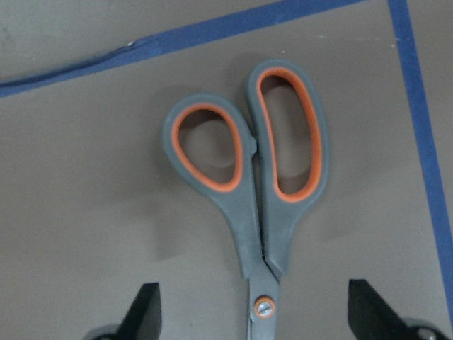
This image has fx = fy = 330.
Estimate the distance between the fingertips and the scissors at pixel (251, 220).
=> Approximately 35 millimetres
